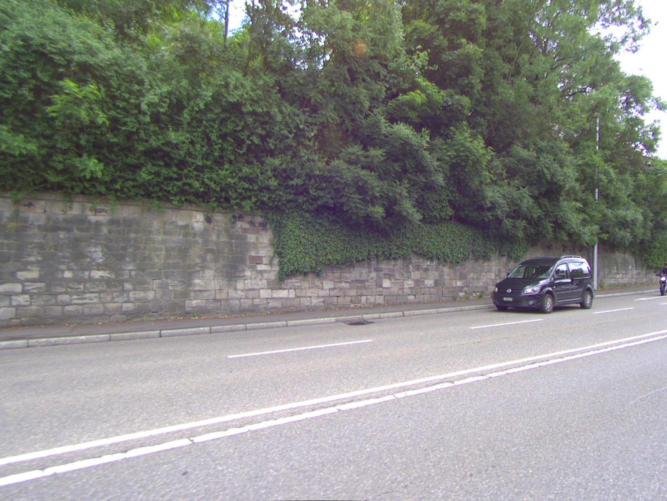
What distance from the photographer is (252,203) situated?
473 inches

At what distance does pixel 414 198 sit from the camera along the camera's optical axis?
48.8 ft

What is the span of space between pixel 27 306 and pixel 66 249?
4.73 ft

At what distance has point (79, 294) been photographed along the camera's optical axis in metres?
9.55

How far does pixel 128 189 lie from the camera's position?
32.8 ft

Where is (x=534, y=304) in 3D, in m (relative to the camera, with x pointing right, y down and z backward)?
(7.19, 1.88, -14.90)

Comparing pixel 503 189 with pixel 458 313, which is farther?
pixel 503 189

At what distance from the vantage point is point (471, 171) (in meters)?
15.4

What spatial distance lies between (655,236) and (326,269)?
26.0 meters

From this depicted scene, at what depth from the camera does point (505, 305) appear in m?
14.9

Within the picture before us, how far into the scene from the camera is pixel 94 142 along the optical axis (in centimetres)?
983

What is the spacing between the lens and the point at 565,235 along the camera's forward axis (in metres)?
21.1

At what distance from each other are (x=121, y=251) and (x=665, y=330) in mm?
12525

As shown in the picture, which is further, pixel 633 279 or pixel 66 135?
pixel 633 279

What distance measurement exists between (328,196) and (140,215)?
5335 mm

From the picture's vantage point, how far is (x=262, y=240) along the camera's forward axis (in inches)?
478

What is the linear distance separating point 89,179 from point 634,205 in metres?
27.6

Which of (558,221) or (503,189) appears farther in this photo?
(558,221)

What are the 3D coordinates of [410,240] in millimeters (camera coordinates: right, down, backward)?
(2842, -344, -15193)

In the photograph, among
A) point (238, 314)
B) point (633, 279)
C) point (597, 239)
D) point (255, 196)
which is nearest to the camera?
point (238, 314)

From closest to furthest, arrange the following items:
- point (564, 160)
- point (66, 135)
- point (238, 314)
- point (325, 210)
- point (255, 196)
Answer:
point (66, 135) → point (238, 314) → point (255, 196) → point (325, 210) → point (564, 160)

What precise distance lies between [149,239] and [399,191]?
776 centimetres

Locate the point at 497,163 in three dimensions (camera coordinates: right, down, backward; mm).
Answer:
(6790, -3479, -17239)
